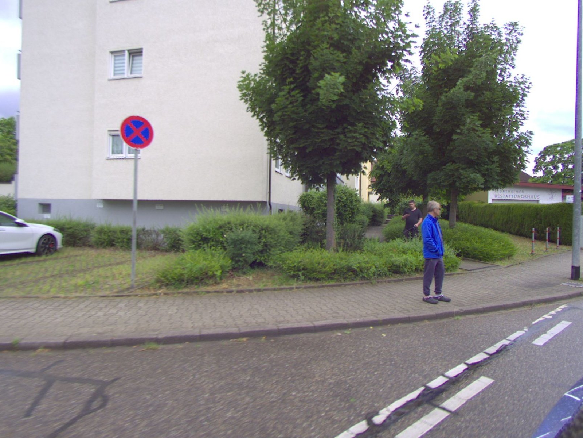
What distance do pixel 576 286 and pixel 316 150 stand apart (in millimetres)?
6106

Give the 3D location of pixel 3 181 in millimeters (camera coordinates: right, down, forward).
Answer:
(-17868, -2214, 22136)

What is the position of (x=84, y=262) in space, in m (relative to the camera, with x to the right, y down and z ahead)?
(-5.53, 1.13, 9.57)

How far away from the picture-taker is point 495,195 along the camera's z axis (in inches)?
1253

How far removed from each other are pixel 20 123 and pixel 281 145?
12.6m

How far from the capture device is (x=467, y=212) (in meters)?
35.1

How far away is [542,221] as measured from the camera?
20.0 meters

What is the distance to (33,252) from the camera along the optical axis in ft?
34.8

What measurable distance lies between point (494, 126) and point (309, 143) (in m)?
7.58

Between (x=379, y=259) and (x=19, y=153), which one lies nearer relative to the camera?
(x=379, y=259)

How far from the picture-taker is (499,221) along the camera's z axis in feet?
88.1

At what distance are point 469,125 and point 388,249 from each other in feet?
18.2

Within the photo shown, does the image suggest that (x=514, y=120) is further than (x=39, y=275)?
Yes

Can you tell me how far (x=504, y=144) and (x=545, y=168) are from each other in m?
45.3

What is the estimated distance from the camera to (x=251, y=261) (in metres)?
7.68

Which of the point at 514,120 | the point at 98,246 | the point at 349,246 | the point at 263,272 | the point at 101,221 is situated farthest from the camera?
the point at 101,221

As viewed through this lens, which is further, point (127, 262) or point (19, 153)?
point (19, 153)

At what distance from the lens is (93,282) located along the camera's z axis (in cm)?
716

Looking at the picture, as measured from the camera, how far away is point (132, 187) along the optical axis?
12.9m

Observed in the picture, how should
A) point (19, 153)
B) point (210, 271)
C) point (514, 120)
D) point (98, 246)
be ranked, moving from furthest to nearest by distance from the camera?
1. point (19, 153)
2. point (98, 246)
3. point (514, 120)
4. point (210, 271)

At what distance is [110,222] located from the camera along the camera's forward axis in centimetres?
1373

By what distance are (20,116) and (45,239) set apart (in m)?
7.22

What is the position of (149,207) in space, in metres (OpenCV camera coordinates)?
(-5.28, -0.42, 13.32)
